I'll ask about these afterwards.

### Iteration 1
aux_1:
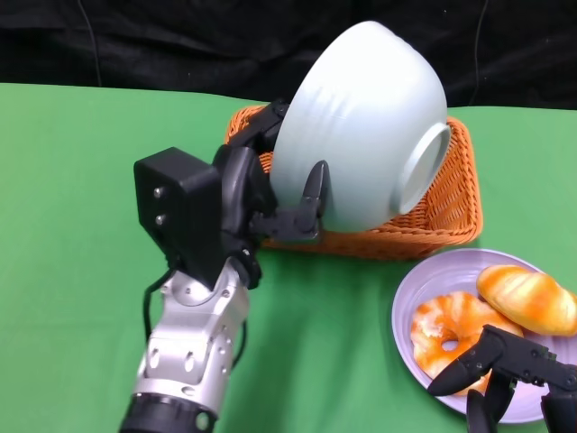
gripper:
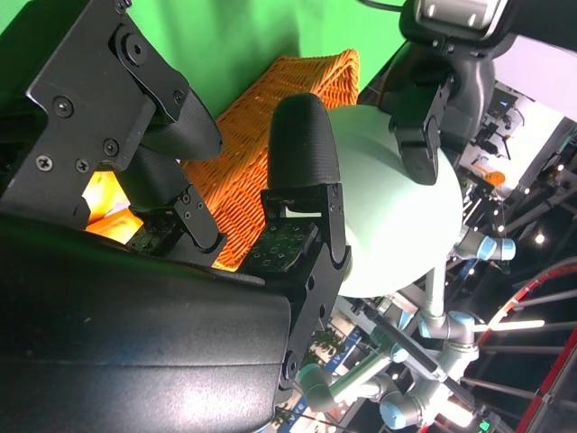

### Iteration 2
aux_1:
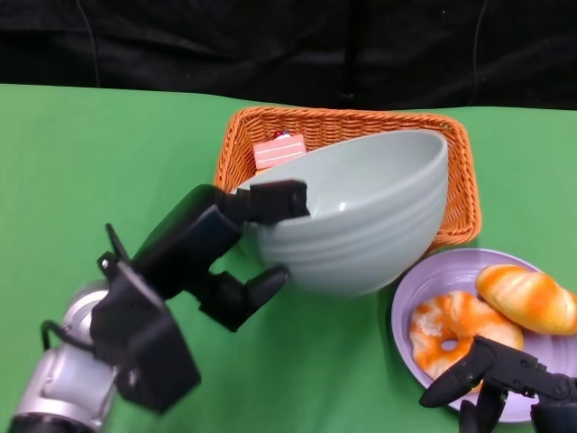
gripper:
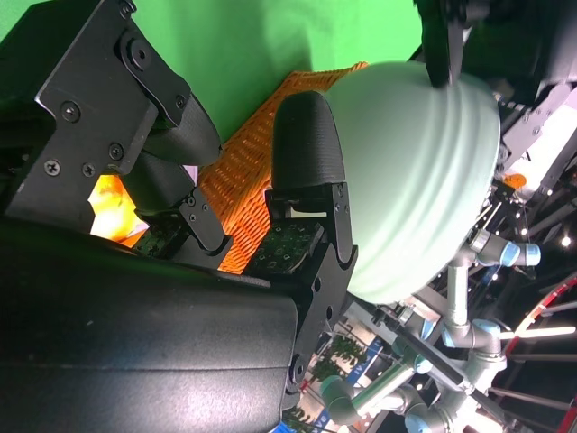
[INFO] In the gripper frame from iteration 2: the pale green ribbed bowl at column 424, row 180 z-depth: 21.0 centimetres
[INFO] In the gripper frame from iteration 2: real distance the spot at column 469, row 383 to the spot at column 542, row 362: 466.8 centimetres
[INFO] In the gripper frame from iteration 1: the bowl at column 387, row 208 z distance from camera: 28.4 centimetres
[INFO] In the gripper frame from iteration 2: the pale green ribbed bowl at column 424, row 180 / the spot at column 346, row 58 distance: 40.0 centimetres
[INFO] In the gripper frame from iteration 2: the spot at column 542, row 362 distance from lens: 433.4 centimetres
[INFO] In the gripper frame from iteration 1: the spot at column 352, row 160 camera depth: 29.0 centimetres
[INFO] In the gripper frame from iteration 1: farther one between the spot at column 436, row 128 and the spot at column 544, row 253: The spot at column 544, row 253
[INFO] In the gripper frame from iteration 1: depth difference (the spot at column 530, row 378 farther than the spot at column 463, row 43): 377.1 centimetres
